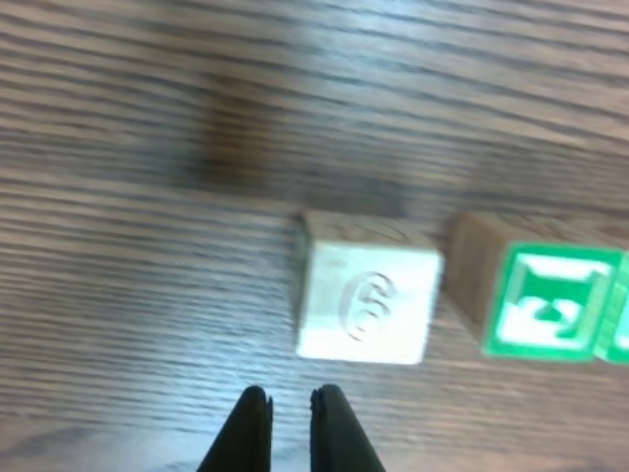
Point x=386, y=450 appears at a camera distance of 16 cm.
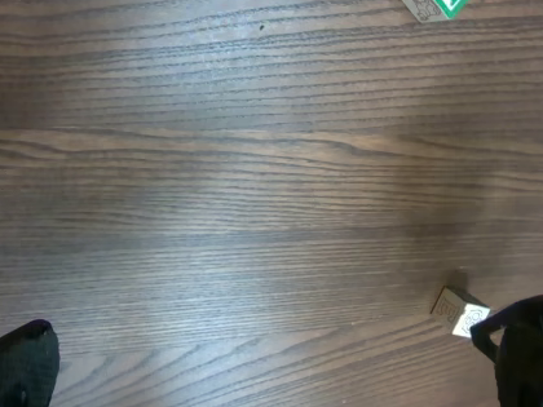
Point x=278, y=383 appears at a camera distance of 36 cm.
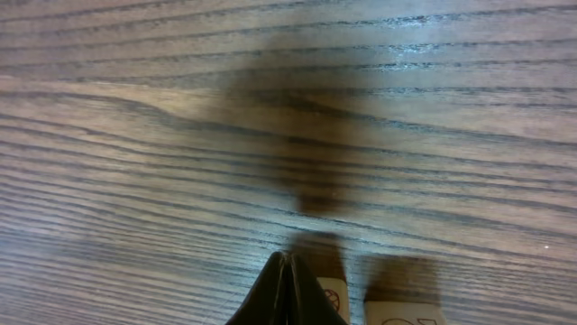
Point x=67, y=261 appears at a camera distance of 14 cm.
